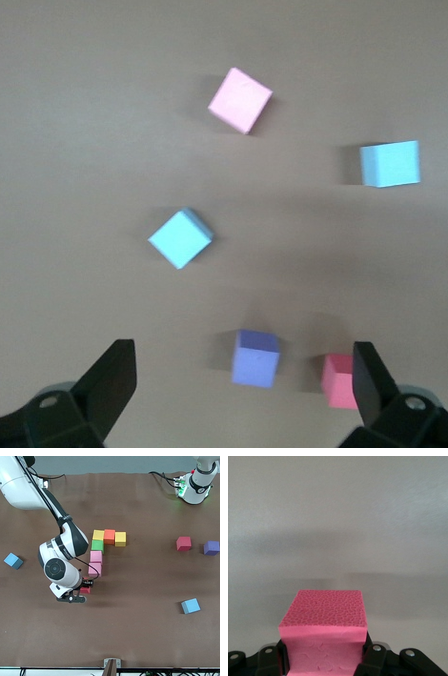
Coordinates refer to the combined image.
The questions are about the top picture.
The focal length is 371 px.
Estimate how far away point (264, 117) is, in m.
0.56
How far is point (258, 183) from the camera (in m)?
0.57
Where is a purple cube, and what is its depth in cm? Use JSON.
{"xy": [255, 356], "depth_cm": 55.4}
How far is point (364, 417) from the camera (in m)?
0.13
